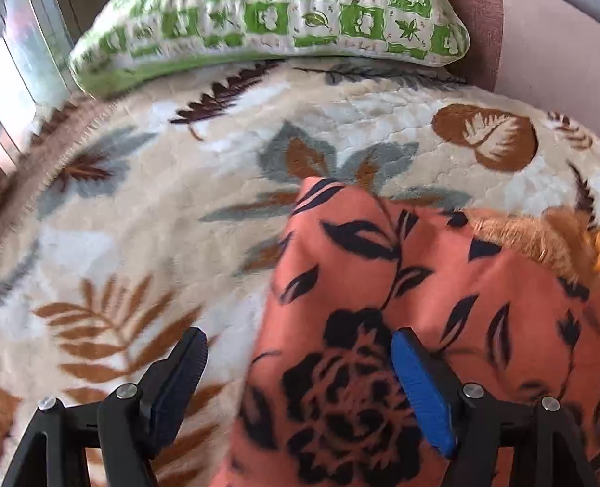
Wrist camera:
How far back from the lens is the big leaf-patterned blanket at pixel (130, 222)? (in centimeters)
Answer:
20.2
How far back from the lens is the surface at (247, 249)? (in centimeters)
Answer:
18.5
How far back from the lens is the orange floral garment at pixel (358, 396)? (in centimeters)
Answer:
10.7
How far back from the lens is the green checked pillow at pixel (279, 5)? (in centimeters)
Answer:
24.0
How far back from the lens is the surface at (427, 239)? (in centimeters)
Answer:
15.2
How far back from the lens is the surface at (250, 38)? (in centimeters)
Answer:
26.6
